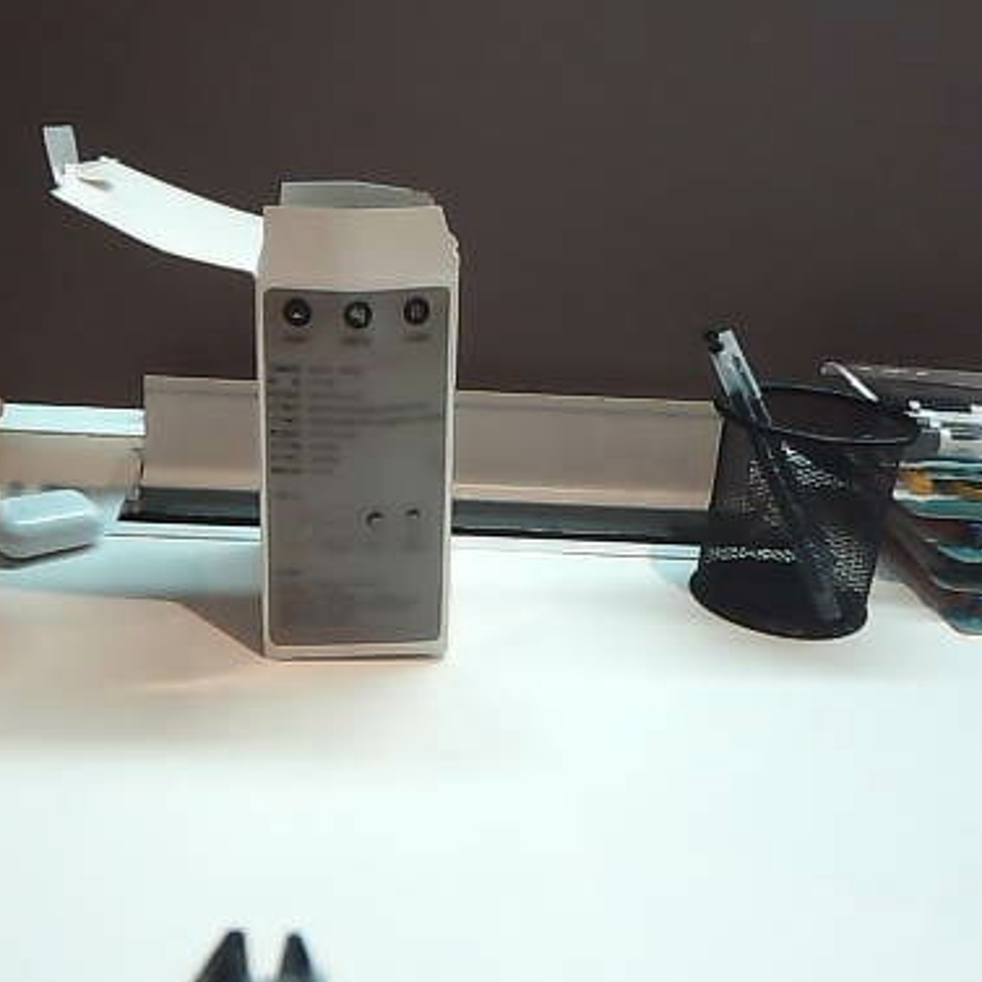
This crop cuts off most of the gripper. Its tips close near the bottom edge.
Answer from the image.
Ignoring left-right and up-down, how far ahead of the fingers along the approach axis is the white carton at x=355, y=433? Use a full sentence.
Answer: The remaining forward travel before the fingers are even with the white carton is 358 millimeters.
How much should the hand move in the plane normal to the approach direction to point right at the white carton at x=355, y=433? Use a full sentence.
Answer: The in-plane displacement from the gripper axis to the white carton at x=355, y=433 amounts to 3 millimeters left and 123 millimeters down.
